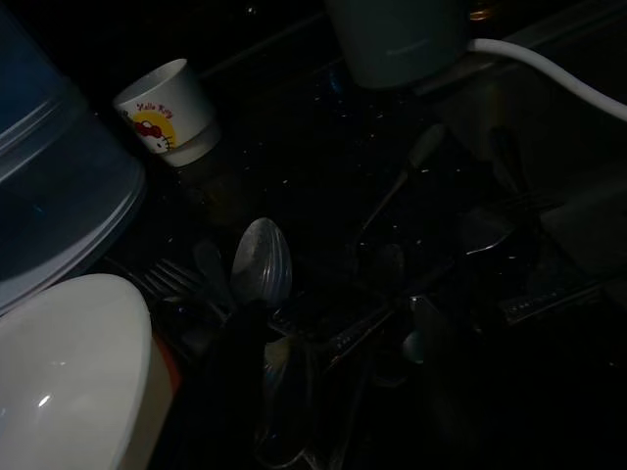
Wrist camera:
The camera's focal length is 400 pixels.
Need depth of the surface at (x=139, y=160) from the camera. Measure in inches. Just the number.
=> 18
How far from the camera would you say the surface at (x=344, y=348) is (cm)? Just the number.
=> 17
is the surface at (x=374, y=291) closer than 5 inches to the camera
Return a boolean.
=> False
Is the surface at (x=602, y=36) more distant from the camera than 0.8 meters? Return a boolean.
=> False
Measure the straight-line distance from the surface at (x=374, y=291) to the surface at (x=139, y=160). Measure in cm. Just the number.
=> 37
